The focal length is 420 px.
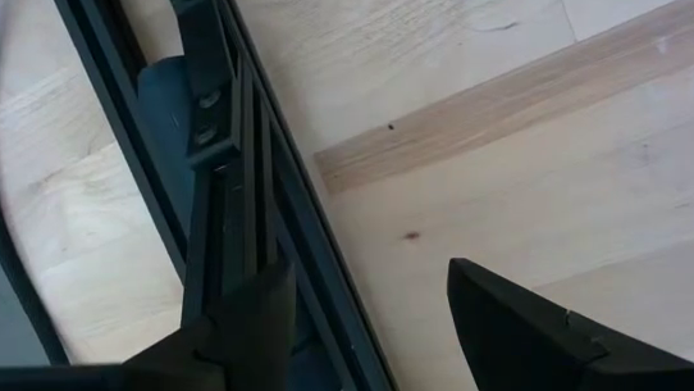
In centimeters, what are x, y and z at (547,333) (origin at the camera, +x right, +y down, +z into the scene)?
(3.2, 2.2, 6.7)

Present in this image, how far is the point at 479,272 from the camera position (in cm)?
9.6

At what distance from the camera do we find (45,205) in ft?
0.77

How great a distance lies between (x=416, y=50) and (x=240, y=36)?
80 mm

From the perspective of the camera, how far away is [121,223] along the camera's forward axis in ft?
0.74

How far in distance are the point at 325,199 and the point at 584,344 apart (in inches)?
5.89

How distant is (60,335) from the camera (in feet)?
0.82

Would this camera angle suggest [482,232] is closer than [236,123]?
No

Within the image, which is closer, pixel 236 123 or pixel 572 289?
pixel 236 123

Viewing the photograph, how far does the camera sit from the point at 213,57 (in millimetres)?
166

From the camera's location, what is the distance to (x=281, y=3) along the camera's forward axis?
192 mm

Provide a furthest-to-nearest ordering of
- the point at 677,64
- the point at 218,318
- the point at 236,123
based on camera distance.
the point at 677,64 > the point at 236,123 > the point at 218,318

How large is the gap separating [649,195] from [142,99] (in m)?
0.23

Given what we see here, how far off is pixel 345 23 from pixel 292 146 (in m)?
0.06

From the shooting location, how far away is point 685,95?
17.1 centimetres

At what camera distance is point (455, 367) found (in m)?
0.21

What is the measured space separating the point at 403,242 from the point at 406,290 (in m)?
0.02

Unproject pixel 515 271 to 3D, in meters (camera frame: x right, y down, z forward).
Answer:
(0.078, 0.035, 0.195)

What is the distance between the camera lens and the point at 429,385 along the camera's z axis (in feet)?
0.69

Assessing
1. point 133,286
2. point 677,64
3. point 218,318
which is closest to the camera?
point 218,318

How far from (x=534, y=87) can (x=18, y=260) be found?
304 mm

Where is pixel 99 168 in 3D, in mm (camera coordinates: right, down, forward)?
(-138, -15, 223)

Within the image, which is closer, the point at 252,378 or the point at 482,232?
the point at 252,378
